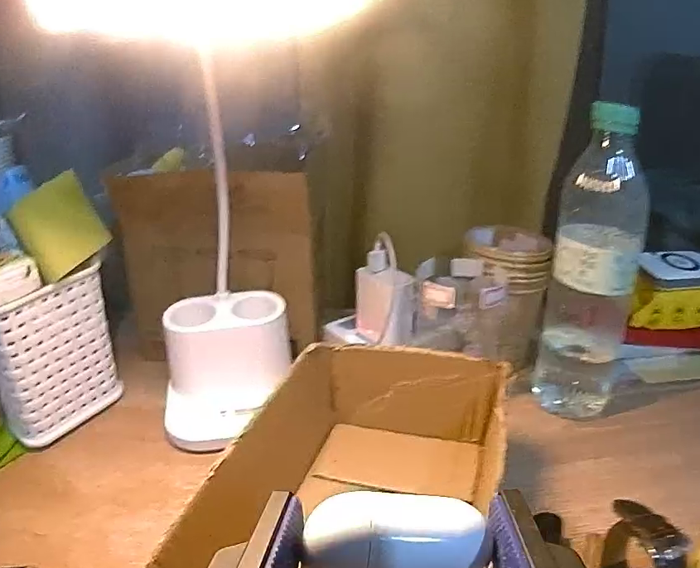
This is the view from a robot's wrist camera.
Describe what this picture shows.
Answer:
A gripper holds a smooth white object over an open cardboard box on a cluttered desk lit by a lamp.
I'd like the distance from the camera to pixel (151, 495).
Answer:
0.286 m
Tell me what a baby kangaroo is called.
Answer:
A baby kangaroo is called a joey.
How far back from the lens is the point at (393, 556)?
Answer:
0.096 m
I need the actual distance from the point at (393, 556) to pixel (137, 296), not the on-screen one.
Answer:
0.368 m
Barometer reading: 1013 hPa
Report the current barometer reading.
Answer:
1013 hPa
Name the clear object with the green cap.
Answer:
It is a plastic bottle.
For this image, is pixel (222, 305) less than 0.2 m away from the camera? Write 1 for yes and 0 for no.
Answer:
0
